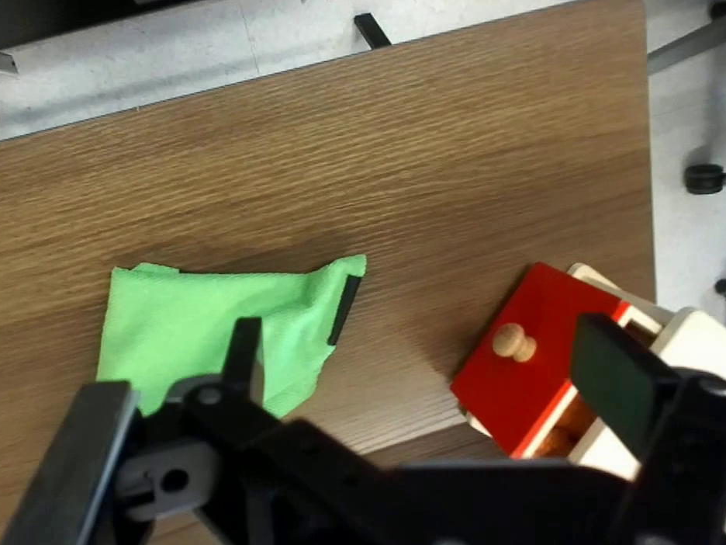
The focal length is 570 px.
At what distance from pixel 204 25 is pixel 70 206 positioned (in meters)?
0.705

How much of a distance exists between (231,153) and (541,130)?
208mm

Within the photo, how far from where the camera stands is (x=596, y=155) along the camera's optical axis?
40.9 centimetres

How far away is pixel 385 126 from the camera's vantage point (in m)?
0.367

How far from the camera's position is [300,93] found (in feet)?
1.140

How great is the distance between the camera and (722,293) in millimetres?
1227

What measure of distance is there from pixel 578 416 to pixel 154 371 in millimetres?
272

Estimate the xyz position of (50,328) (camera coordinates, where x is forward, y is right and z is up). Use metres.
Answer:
(0.348, -0.199, -0.035)

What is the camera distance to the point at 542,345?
0.363 m

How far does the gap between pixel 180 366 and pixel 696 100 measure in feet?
3.674

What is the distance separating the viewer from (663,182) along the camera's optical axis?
1.148m

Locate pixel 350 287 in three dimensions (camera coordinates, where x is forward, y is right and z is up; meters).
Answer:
(0.382, -0.009, -0.010)

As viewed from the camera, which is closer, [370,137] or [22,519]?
[22,519]

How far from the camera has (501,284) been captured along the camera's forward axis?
42.3cm

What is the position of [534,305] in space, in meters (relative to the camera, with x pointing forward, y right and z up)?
(0.389, 0.114, -0.022)

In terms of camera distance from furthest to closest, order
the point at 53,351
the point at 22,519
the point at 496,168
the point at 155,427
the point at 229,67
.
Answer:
the point at 229,67
the point at 496,168
the point at 53,351
the point at 155,427
the point at 22,519

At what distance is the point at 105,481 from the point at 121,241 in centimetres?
28.9

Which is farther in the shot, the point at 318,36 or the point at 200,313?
the point at 318,36

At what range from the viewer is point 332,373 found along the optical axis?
40.9 centimetres

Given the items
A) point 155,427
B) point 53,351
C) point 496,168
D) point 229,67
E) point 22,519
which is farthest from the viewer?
point 229,67

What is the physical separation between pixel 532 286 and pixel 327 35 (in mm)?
736

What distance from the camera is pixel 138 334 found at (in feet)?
1.162

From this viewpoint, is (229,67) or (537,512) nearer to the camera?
(537,512)
